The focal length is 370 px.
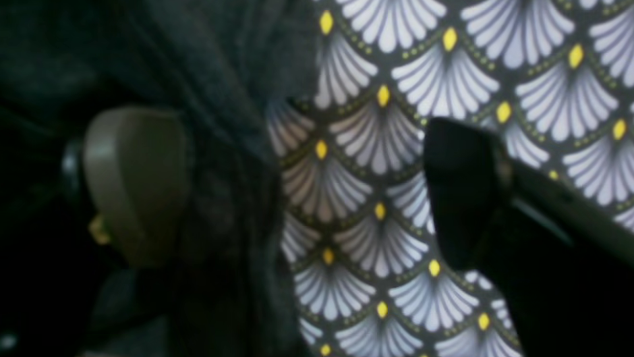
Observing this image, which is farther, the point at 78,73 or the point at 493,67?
the point at 493,67

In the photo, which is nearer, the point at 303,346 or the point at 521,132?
the point at 521,132

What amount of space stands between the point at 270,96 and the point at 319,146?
3.0 cm

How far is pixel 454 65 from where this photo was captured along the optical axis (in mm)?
114

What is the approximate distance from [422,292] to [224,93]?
0.332ft

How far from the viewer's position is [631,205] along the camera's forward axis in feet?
0.429

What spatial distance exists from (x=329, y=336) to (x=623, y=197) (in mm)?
114

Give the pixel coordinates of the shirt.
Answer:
(228, 208)

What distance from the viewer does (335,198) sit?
127 millimetres

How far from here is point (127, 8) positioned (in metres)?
0.087

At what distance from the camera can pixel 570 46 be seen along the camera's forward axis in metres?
0.113

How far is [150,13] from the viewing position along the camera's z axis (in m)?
0.086

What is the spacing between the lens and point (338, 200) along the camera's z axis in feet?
0.419

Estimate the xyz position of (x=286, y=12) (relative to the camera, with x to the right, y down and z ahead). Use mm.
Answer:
(-9, -49, 107)

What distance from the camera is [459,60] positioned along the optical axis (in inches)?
4.48

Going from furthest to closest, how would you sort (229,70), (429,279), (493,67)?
(429,279) → (493,67) → (229,70)

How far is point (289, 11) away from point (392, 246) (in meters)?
0.085

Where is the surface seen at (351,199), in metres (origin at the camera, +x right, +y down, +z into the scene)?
(0.012, 0.007, 0.128)
